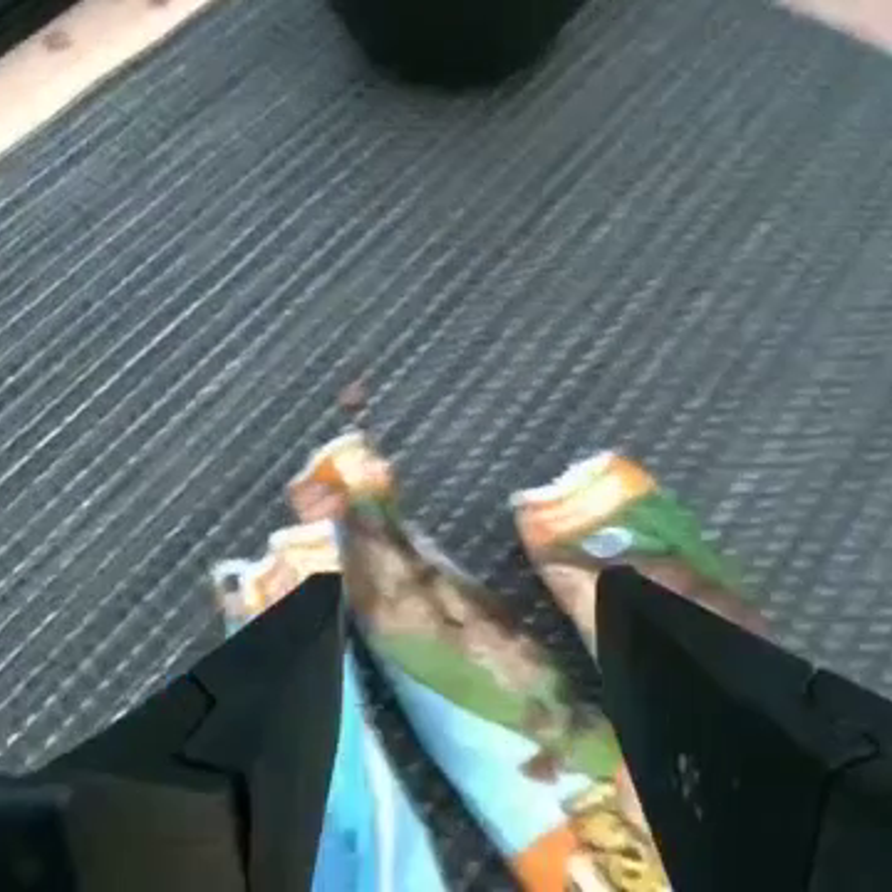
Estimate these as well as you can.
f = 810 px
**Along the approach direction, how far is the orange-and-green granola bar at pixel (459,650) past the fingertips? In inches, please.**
About 1.6 in along the axis.

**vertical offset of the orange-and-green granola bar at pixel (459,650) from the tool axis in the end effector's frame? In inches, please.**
Move the gripper 1.4 in down.

